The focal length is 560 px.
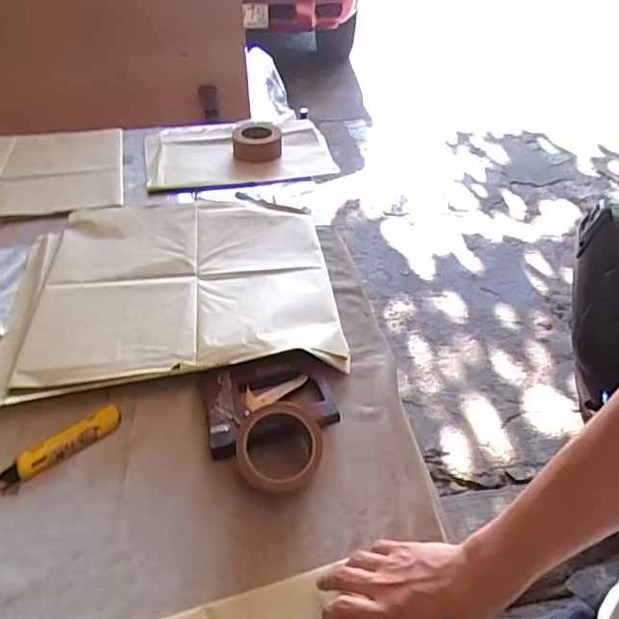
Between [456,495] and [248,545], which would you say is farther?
[456,495]

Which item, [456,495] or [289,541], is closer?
[289,541]

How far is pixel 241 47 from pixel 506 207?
1388 mm

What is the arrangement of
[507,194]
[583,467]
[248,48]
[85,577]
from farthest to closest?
[507,194]
[248,48]
[85,577]
[583,467]

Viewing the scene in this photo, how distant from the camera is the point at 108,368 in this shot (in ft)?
2.464

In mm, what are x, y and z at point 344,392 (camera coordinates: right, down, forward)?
(47, 111, 755)

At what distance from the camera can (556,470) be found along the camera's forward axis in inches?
17.60

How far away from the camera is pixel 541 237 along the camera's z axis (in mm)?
2433

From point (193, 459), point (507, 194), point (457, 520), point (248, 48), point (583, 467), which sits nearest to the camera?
point (583, 467)

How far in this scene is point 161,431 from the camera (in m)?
0.696

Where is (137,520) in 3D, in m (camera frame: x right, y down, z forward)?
(-0.188, 0.231, 0.616)

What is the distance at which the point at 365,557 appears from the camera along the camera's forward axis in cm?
52.4

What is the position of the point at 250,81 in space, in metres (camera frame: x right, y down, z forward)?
(-0.236, -0.914, 2.238)

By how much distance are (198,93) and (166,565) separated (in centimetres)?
186.8

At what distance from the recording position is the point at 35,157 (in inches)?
50.12

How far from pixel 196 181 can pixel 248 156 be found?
143mm

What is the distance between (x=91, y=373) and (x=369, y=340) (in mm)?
394

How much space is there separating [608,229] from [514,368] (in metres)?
0.562

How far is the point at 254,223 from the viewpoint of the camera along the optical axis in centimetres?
102.7

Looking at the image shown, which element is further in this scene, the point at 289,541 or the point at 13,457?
the point at 13,457

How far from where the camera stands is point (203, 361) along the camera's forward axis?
2.463 feet

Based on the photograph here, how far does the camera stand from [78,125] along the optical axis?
7.207 ft

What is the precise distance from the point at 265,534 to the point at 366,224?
1.984m
